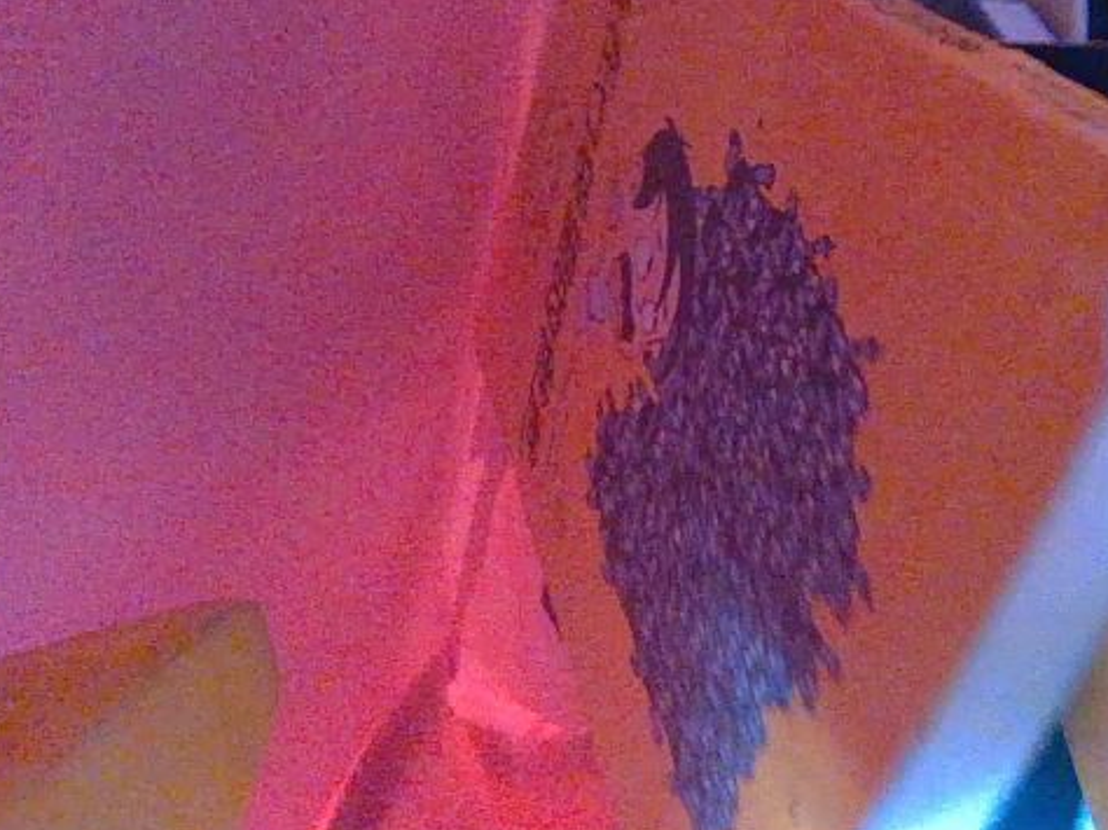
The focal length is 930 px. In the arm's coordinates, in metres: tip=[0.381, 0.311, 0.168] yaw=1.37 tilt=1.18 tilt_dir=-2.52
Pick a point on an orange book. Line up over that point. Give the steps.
Orange book: at (831, 272)
Going straight down, the gripper lands at: (779, 633)
Gap right in the picture ≈ 0.012 m
Gap up in the picture ≈ 0.038 m
Picture right, in the arm's axes = (cos(yaw), sin(yaw)) = (cos(1.37), sin(1.37)) = (0.199, 0.980)
Picture up, in the arm's axes = (-sin(yaw), cos(yaw)) = (-0.980, 0.199)
Move = gap right × picture right + gap up × picture up = 0.012 × (0.199, 0.980) + 0.038 × (-0.980, 0.199) = (-0.035, 0.019) m
Goal = tip + move = (0.381, 0.311) + (-0.035, 0.019) = (0.346, 0.330) m
Length of the move = √((-0.035)² + 0.019²) = 0.040 m
Lined up before the move (within 0.02 m)? 0.040 ≥ 0.02, so no
